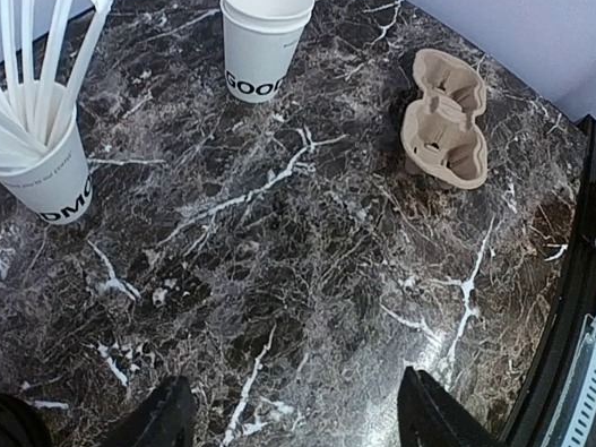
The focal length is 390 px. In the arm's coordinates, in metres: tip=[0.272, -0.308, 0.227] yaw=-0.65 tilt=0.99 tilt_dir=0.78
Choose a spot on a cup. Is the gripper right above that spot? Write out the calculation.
Cup: pixel (266, 5)
Spot straight below the gripper: (241, 401)
Gap right in the image: about -0.004 m
Gap up in the image: about 0.324 m
Image right, in the arm's axes = (cos(yaw), sin(yaw)) = (cos(-0.65), sin(-0.65)) = (0.796, -0.605)
Image up, in the arm's axes = (-sin(yaw), cos(yaw)) = (0.605, 0.796)
Move = gap right * image right + gap up * image up = -0.004 * (0.796, -0.605) + 0.324 * (0.605, 0.796) = (0.193, 0.260) m
Target = tip + move = (0.272, -0.308) + (0.193, 0.260) = (0.465, -0.048) m
Distance to move = sqrt(0.193^2 + 0.260^2) = 0.324 m
Lined up (within 0.02 m)? 0.324 >= 0.02, so no
